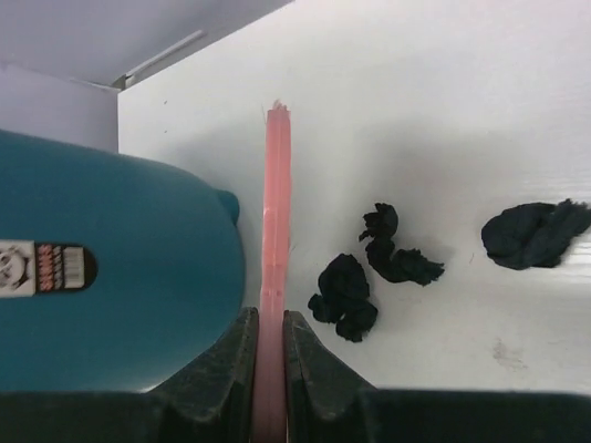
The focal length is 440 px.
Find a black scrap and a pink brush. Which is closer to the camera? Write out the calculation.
Black scrap: pixel (529, 235), depth: about 21.9 cm
Pink brush: pixel (268, 432), depth: about 10.5 cm
Comparison: 10.5 < 21.9
Answer: pink brush
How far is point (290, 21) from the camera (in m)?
0.343
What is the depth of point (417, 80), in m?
0.270
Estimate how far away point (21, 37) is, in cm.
43.4
